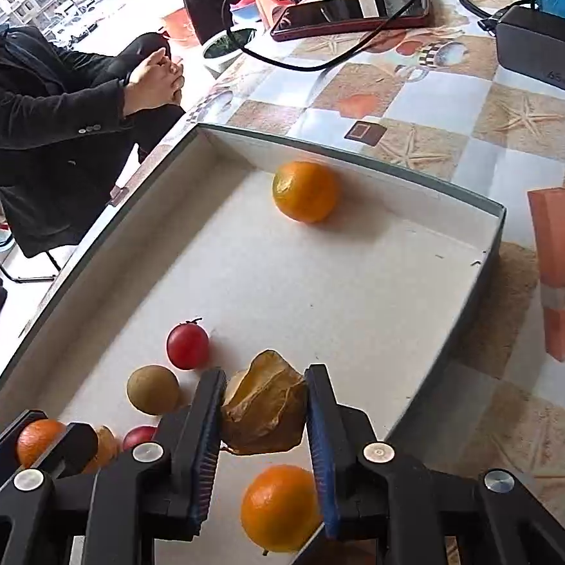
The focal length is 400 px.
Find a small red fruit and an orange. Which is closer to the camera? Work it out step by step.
Small red fruit: at (188, 342), depth ≈ 18.9 cm
Orange: at (281, 516), depth ≈ 12.1 cm
Compare the depths: 12.1 < 18.9
Closer: orange
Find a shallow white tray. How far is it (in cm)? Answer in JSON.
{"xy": [367, 292], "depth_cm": 18.5}
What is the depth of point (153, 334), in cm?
22.4
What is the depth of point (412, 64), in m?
0.260
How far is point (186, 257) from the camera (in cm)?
24.4
